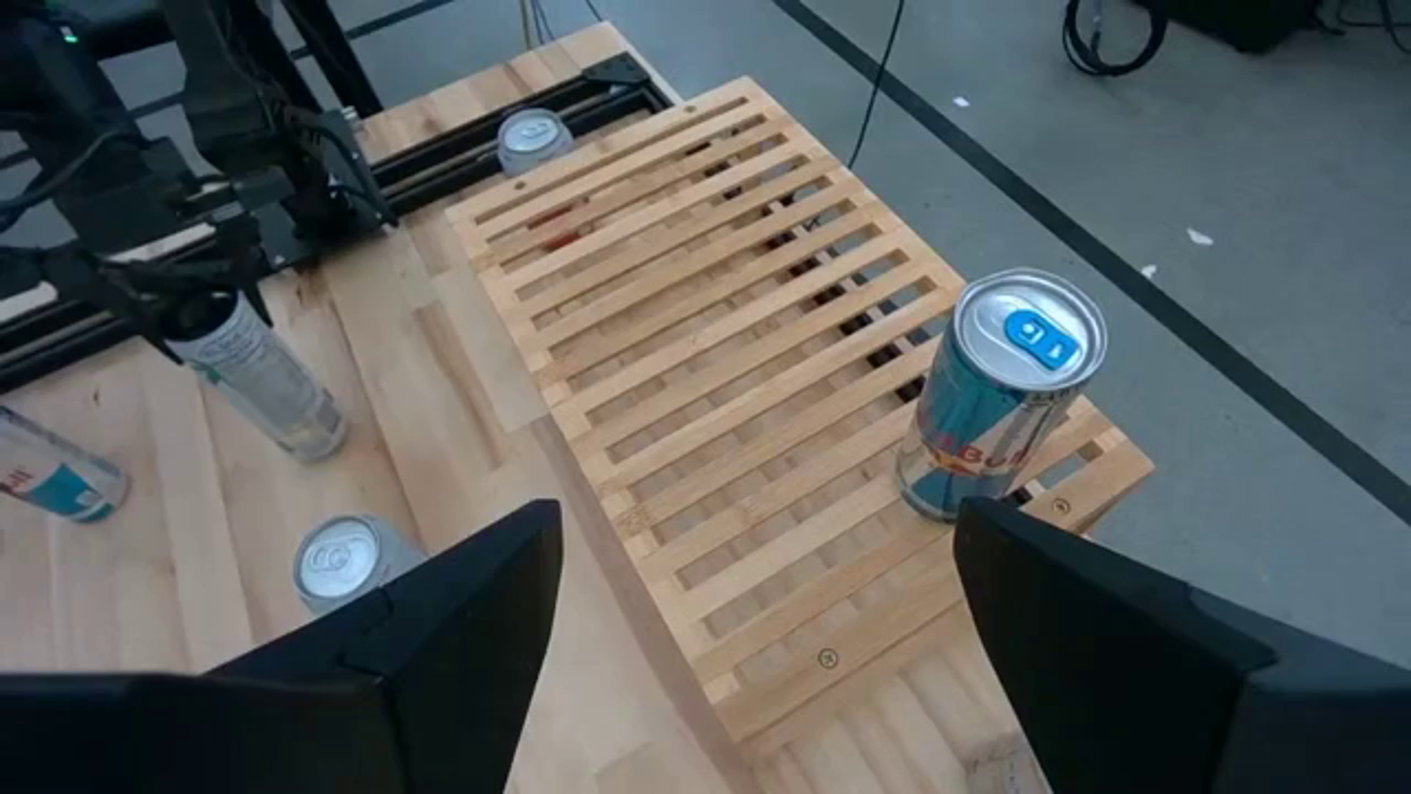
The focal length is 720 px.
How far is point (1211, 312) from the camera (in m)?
1.623
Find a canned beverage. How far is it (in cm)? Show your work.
Pixel: (1021, 351)
Edge pixels: (937, 356), (1045, 433)
Apparent size = √((1045 − 937)² + (433 − 356)²) = 133 px
Real size ≈ 4.9 cm
Depth = focal length × real size / apparent size = 720 × 4.9 / 133 = 26.5 cm
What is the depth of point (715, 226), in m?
0.475
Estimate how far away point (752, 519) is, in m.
0.371
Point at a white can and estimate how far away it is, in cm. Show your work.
Pixel: (243, 356)
Edge pixels: (238, 408), (293, 354)
Apparent size = √((293 − 238)² + (408 − 354)²) = 77 px
Real size ≈ 5.5 cm
Depth = focal length × real size / apparent size = 720 × 5.5 / 77 = 51.4 cm
